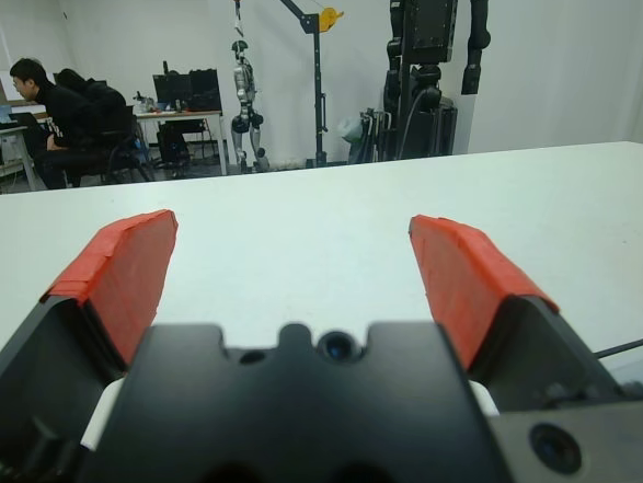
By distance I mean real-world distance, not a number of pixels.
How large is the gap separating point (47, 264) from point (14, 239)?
0.116 meters

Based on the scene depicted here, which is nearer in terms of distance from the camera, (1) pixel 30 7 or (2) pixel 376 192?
(2) pixel 376 192

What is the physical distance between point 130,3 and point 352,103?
2689 millimetres

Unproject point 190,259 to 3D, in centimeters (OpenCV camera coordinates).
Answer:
(-12.9, 1.7, 31.3)

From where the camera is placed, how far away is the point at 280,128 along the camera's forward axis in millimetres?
3421

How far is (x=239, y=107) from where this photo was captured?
3.267 m

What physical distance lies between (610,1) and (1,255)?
404.6cm

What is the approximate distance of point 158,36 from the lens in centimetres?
361.6

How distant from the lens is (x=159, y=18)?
11.656 feet

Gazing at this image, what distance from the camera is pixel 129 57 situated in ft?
12.089

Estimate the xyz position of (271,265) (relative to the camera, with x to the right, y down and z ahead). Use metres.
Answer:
(-0.046, 0.022, 0.300)

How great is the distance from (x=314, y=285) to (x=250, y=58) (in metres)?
3.491

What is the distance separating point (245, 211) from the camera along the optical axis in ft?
1.463

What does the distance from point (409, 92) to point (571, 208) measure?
1.769 m

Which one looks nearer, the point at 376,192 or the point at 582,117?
the point at 376,192

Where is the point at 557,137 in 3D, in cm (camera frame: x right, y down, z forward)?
(208.6, -92.3, 311.7)

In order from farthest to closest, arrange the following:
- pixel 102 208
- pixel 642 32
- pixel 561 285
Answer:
pixel 642 32, pixel 102 208, pixel 561 285

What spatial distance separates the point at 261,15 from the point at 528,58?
234.0 centimetres

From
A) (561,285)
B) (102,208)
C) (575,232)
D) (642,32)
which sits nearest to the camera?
(561,285)

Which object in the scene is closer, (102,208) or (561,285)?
(561,285)

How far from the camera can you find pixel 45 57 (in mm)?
3449

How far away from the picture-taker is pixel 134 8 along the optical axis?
3510 mm

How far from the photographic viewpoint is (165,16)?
354.9cm
